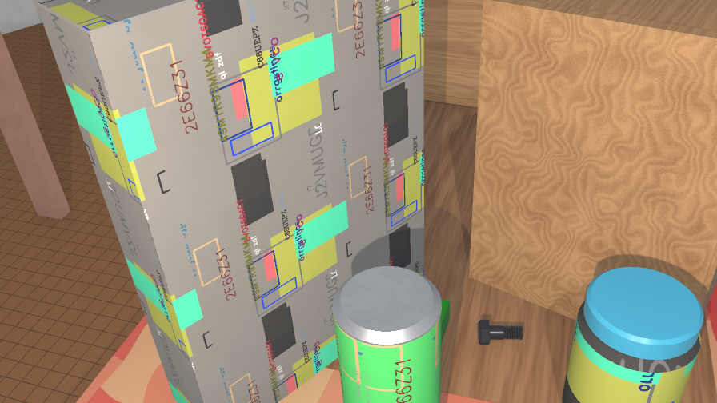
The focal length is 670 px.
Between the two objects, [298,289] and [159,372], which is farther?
[159,372]

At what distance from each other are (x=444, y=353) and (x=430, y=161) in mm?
247

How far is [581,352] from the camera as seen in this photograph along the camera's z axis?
0.373m

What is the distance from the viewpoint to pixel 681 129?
0.364m

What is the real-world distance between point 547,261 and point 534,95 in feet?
0.414

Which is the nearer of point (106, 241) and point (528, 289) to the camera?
point (528, 289)

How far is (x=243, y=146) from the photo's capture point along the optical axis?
33.0cm

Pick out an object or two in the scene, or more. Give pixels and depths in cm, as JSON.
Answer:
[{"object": "jar", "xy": [634, 339], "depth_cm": 34.0}, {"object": "bolt", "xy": [497, 332], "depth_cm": 46.1}]

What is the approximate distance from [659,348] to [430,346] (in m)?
0.120

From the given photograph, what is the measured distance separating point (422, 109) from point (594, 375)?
184mm

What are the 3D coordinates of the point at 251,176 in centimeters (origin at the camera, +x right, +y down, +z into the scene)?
(-5.5, -1.3, 34.2)

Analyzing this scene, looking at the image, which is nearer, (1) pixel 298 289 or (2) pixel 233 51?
(2) pixel 233 51

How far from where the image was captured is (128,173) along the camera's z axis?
11.71 inches

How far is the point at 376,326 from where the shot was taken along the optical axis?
308 millimetres

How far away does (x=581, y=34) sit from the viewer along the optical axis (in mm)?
370

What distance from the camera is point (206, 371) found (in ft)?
1.239

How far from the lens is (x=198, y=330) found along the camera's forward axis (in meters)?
0.360

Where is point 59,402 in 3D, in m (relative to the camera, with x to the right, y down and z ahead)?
(-0.568, 0.382, 1.269)
